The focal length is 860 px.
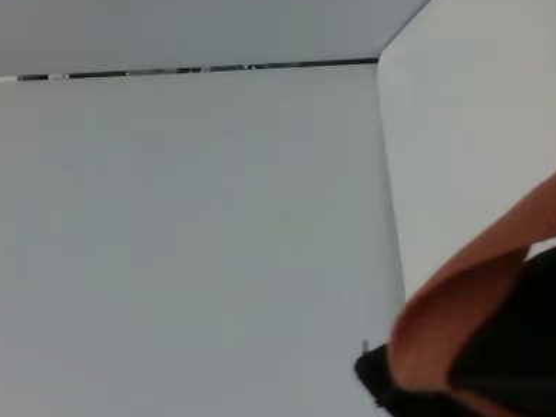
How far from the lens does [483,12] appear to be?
2.036 ft

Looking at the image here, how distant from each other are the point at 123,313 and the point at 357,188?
252 mm

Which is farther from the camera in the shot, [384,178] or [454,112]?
[384,178]

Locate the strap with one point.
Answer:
[509,278]

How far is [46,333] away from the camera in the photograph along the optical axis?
747 mm

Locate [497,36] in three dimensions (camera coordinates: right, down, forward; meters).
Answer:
(0.150, -0.118, 0.602)

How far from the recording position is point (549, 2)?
53.8 centimetres

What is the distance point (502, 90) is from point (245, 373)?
34.3 centimetres

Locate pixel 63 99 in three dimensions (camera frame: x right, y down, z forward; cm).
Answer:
(-19.8, -10.1, 79.0)

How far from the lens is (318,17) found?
72.8cm

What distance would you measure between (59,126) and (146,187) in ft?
0.318

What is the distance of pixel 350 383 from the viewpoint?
80.3 cm

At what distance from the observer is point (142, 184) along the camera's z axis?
793 mm

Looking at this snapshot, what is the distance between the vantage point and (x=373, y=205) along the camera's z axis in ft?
2.762

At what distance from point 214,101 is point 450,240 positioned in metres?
0.265

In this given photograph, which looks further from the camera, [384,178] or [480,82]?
[384,178]

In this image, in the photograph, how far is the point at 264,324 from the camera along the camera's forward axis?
795 millimetres

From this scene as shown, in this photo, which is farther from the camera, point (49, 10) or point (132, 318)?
point (132, 318)
